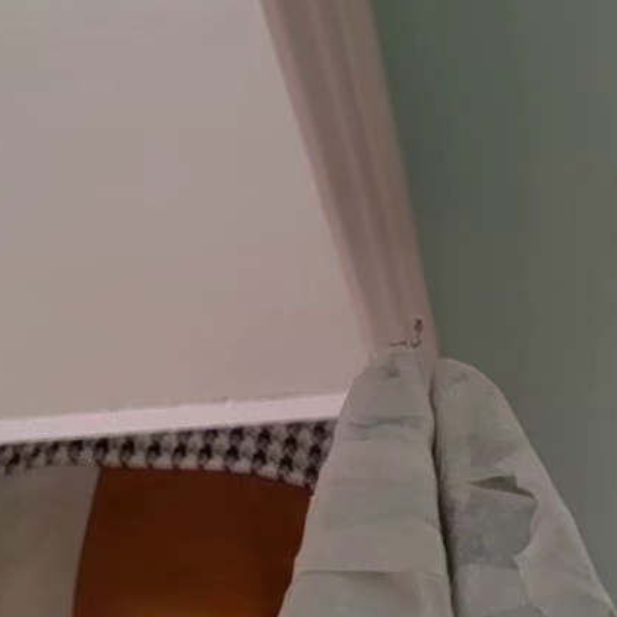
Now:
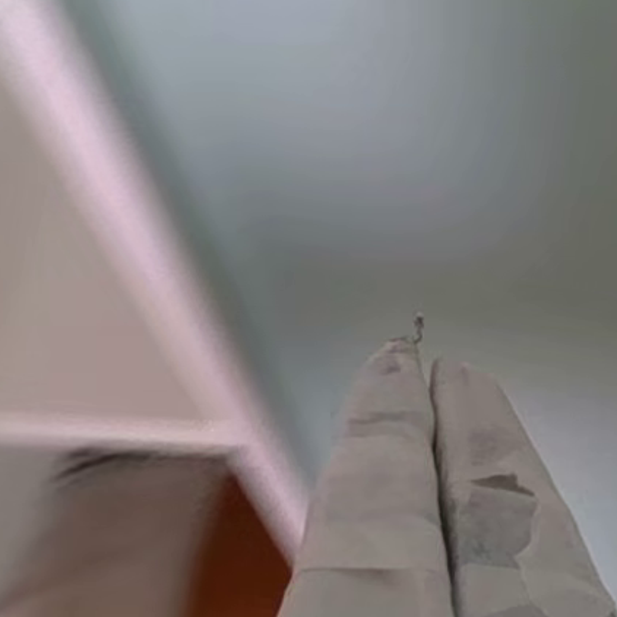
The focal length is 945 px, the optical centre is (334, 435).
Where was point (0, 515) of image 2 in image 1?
out of view
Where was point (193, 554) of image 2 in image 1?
[85, 552]
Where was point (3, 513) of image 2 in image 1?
out of view
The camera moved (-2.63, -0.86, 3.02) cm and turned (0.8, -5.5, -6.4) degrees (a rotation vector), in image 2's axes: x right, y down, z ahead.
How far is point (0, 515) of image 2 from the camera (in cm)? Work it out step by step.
Match in image 1: out of view, so can't triangulate
Depth ≈ 96.6 cm
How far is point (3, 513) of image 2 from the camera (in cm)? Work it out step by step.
Match in image 1: out of view, so can't triangulate
Depth ≈ 96.5 cm
